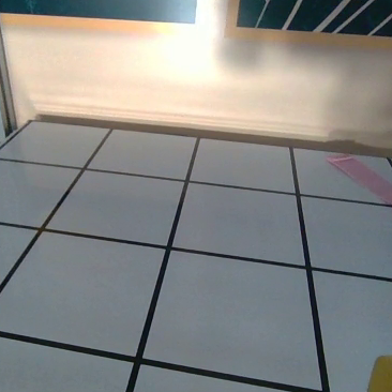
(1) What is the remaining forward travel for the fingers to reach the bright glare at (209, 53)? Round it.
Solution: 16 inches.
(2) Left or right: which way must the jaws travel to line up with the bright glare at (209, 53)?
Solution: Right.
